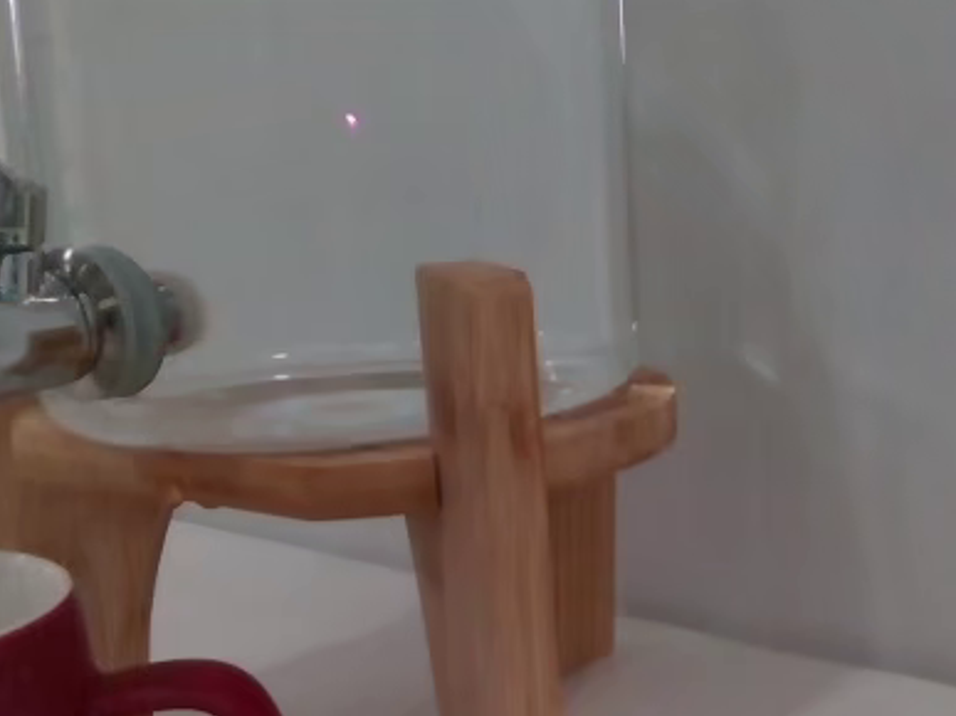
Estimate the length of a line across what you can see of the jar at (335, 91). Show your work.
Real size ≈ 14.4 cm
Opposite edges: (6, 104), (621, 80)
Size in pixels = √((621 - 6)² + (104 - 80)²) = 615 px
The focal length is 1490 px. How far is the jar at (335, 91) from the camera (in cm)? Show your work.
Distance = focal length · real size / size in pixels = 1490 · 14.4 / 615 = 34.9 cm
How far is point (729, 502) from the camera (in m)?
0.51
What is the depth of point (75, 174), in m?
0.33
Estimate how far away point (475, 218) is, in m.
0.34
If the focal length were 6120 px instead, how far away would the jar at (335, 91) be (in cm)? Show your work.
Distance = focal length · real size / size in pixels = 6120 · 14.4 / 615 = 143.3 cm
